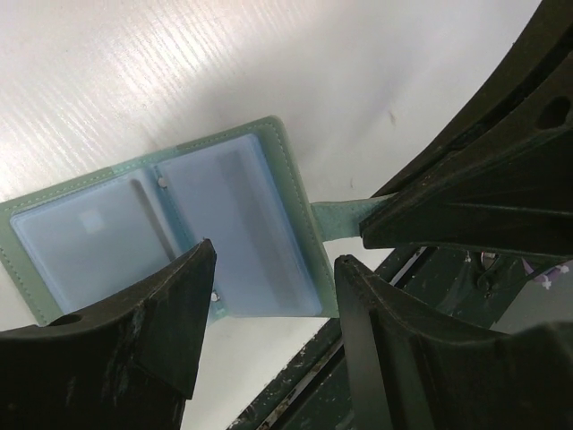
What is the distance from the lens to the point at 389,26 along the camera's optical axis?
9.95 inches

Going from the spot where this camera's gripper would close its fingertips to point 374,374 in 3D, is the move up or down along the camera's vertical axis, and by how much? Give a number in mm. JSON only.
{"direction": "down", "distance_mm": 19}

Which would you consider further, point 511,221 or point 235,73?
point 235,73

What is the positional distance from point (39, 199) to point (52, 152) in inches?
0.89

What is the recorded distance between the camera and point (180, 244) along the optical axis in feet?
0.623

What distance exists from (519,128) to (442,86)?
20.9 cm

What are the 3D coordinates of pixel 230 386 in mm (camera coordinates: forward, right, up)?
(221, -37, -106)

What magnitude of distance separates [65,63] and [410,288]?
279 mm

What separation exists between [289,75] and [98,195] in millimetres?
131

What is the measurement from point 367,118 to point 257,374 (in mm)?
192

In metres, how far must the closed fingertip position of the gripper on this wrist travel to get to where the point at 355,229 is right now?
0.038

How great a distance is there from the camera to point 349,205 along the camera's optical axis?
0.489ft

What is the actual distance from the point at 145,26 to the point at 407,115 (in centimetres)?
19.1

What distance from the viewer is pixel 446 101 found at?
0.290 m

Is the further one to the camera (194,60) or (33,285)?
(194,60)

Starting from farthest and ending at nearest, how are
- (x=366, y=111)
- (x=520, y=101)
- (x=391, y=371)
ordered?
(x=366, y=111)
(x=520, y=101)
(x=391, y=371)

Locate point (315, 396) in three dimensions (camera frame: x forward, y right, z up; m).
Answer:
(0.258, 0.020, -0.131)

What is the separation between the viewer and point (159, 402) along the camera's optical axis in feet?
0.295

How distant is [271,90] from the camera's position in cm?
21.3

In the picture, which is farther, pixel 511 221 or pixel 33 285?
pixel 33 285

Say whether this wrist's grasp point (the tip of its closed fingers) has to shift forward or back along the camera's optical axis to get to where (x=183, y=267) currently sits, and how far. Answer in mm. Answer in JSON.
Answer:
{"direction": "back", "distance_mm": 27}

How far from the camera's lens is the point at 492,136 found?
0.361 ft

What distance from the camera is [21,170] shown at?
15.8cm

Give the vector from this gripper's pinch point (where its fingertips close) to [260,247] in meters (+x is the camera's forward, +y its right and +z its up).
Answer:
(0.017, -0.007, 0.005)

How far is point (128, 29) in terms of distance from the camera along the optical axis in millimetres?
173

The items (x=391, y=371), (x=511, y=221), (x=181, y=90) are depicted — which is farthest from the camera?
(x=181, y=90)

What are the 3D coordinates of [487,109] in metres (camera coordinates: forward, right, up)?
(0.115, 0.066, 0.036)
